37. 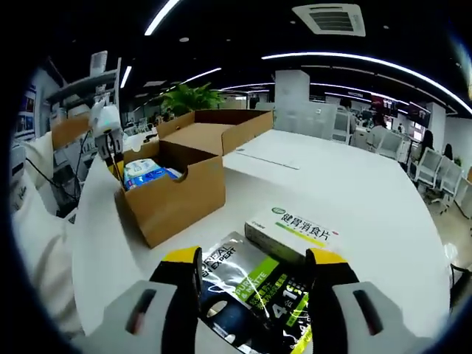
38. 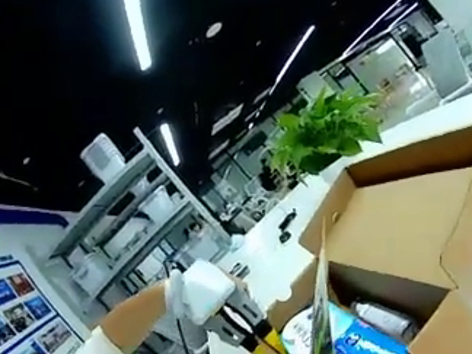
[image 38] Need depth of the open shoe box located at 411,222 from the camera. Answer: The camera is 29 centimetres from the open shoe box located at 411,222.
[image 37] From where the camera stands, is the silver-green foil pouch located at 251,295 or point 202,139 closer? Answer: The silver-green foil pouch located at 251,295, I think.
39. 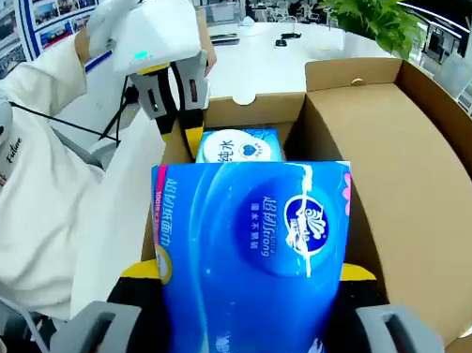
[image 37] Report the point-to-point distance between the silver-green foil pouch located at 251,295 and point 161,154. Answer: About 43 centimetres, straight-line.
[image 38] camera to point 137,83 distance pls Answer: Around 344 centimetres.
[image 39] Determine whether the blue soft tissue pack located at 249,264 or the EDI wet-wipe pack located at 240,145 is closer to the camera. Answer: It's the blue soft tissue pack.
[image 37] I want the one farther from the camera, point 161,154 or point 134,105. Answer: It would be point 134,105.
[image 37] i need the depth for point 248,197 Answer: Maybe 30 centimetres.
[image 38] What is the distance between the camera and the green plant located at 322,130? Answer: Roughly 84 centimetres from the viewpoint.
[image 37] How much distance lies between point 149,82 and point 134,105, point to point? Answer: Best guess: 96 centimetres.
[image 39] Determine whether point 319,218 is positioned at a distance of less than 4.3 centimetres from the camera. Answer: No
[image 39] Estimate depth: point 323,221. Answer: I'd estimate 7 centimetres.
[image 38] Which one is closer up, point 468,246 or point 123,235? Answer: Point 468,246 is closer.
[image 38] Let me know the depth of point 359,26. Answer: It's roughly 457 centimetres from the lens.
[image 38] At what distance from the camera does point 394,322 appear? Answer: Roughly 28 centimetres from the viewpoint.
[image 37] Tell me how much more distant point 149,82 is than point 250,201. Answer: Point 149,82 is farther by 346 centimetres.
